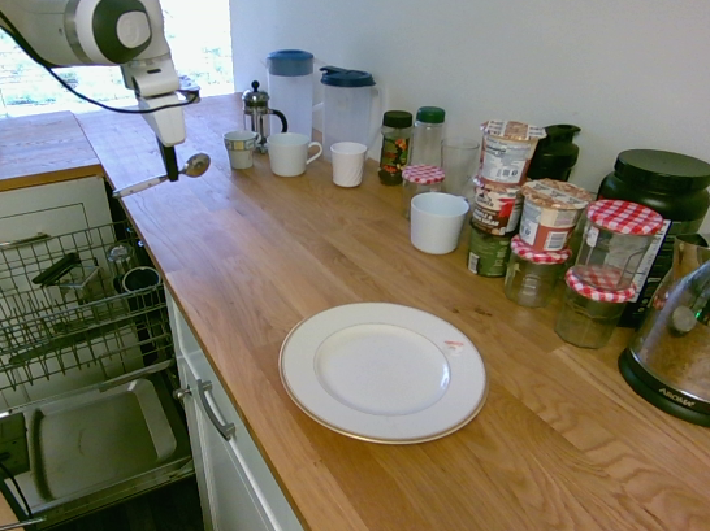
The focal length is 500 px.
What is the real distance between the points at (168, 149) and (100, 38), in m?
0.24
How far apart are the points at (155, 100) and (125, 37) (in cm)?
10.1
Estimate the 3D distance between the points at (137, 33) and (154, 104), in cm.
10.0
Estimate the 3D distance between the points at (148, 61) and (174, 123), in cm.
10.1
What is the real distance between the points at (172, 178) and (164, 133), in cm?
14.7
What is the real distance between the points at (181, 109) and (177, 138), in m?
0.04
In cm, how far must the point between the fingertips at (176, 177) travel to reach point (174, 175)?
1.1
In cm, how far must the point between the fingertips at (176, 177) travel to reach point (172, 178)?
1.2
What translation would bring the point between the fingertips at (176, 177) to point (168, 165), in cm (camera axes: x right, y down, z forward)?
-0.6, -1.5, -3.1
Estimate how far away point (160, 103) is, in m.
0.77
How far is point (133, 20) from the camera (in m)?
0.69
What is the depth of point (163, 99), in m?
0.77
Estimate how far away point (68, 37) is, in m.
0.68
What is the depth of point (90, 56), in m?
0.69
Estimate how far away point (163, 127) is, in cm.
78.1
